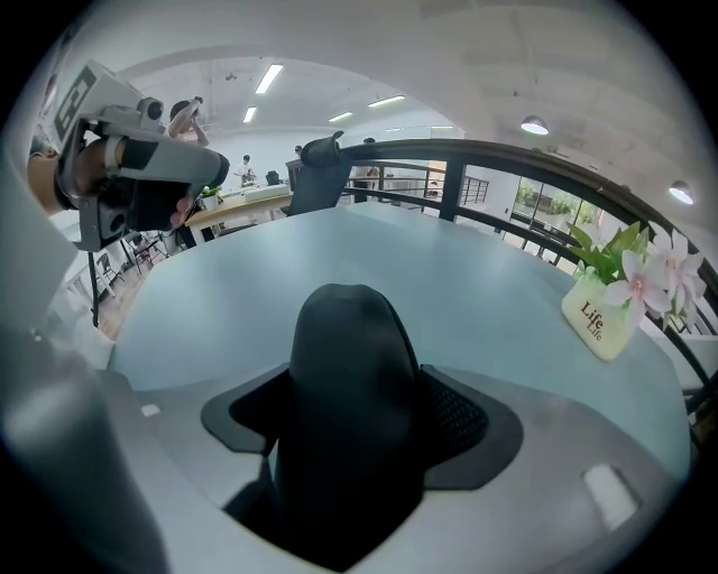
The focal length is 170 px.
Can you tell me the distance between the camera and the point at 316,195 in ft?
2.534

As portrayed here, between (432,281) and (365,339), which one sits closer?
(365,339)

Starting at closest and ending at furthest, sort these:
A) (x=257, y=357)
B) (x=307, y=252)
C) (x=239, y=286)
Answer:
1. (x=257, y=357)
2. (x=239, y=286)
3. (x=307, y=252)

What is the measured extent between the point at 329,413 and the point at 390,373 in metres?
0.041

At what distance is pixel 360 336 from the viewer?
0.094 meters

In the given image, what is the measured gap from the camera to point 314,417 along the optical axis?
0.080 metres

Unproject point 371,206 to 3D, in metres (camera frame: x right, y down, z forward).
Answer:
(0.053, -0.288, 0.603)

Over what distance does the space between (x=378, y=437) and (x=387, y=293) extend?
15.7 cm

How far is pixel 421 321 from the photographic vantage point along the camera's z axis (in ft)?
0.561

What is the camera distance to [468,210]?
1.622 feet

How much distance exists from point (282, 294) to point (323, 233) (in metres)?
0.215

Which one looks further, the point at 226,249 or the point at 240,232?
the point at 240,232

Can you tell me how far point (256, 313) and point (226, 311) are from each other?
48 millimetres

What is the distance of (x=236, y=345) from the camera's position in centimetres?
14.5

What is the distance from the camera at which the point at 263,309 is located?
18.7 centimetres

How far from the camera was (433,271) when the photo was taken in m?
0.246

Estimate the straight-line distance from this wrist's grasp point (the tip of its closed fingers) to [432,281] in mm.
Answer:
172

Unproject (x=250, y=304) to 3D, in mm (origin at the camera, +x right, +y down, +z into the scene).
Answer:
(-137, 27, 194)

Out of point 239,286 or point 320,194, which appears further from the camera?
point 320,194

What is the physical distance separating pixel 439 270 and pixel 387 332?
0.194 metres

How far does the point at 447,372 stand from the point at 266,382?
0.100 m

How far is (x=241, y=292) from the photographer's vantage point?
0.214 m

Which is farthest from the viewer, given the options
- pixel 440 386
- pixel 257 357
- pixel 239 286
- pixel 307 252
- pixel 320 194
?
pixel 320 194

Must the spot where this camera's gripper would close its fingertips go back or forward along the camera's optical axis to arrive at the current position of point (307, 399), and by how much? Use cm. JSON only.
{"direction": "back", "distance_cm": 2.2}

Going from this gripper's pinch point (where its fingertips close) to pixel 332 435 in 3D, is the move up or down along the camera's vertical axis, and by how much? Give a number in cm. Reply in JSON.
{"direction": "down", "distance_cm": 3.1}

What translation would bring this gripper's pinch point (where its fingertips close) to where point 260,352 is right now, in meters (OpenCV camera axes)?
(-0.086, 0.013, 0.035)

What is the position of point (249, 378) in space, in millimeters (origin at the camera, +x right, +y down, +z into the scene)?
(-59, 52, 75)
